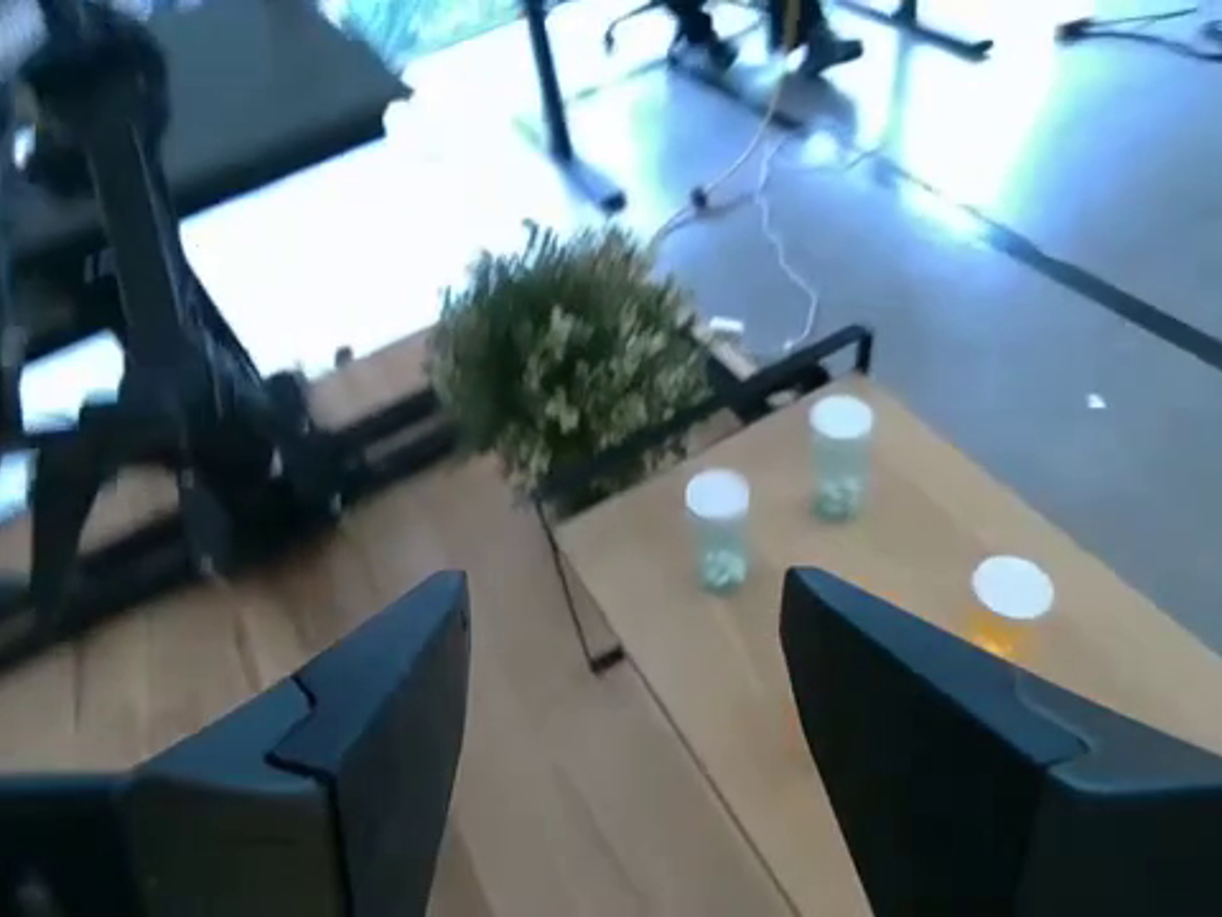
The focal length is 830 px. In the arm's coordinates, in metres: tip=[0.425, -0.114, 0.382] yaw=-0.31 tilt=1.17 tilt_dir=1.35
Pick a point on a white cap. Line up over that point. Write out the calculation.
White cap: pixel (1011, 582)
Where the gripper would land: below the picture
Offset right in the picture ≈ 0.118 m
Offset up in the picture ≈ 0.114 m
Picture right, in the arm's axes = (cos(yaw), sin(yaw)) = (cos(-0.31), sin(-0.31)) = (0.952, -0.305)
Picture up, in the arm's axes = (-sin(yaw), cos(yaw)) = (0.305, 0.952)
Move = offset right × picture right + offset up × picture up = 0.118 × (0.952, -0.305) + 0.114 × (0.305, 0.952) = (0.147, 0.073) m
Target = tip + move = (0.425, -0.114) + (0.147, 0.073) = (0.572, -0.041) m
Length of the move = √(0.147² + 0.073²) = 0.164 m
Already lined up (within 0.02 m)? 0.164 ≥ 0.02, so no
